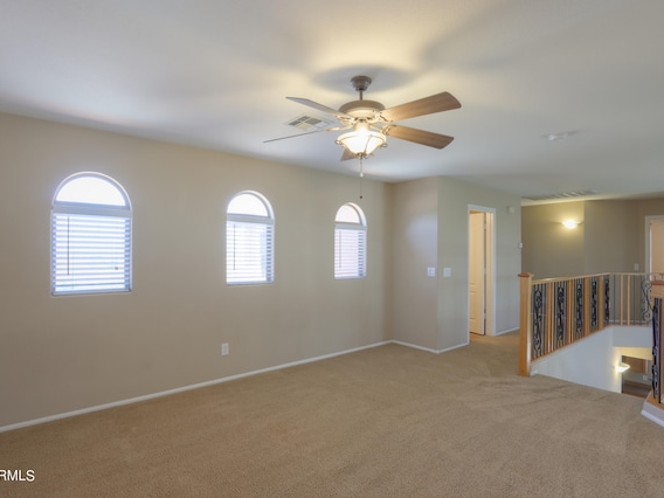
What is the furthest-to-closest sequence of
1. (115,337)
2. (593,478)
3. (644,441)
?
(115,337), (644,441), (593,478)

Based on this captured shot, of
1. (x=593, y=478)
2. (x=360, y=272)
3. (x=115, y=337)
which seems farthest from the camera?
(x=360, y=272)

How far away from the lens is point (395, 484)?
233 centimetres

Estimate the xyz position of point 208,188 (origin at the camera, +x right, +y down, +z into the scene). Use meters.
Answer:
(-1.30, -0.63, 4.03)

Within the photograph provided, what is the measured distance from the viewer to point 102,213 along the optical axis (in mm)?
3386

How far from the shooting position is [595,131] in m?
3.40

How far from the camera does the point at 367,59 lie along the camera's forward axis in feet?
6.99

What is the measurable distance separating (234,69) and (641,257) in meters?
8.70

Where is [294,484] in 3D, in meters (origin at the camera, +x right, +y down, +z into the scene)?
(-0.23, 1.43, 2.33)

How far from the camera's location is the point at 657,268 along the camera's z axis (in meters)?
7.71

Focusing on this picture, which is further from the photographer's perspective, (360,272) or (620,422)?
(360,272)

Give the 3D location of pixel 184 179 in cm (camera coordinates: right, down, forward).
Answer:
(-149, -70, 386)

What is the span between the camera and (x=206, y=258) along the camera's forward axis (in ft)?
13.2

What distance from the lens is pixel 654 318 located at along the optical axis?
3.60 meters

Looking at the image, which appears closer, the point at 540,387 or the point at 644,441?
the point at 644,441

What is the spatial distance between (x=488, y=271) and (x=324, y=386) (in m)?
3.78

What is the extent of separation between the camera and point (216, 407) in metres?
3.44

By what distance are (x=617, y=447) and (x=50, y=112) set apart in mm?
4866

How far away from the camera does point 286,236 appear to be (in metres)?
4.65

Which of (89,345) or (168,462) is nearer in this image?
(168,462)

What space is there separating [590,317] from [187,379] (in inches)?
220

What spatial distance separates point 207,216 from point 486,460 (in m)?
3.25

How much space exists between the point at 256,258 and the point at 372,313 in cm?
206
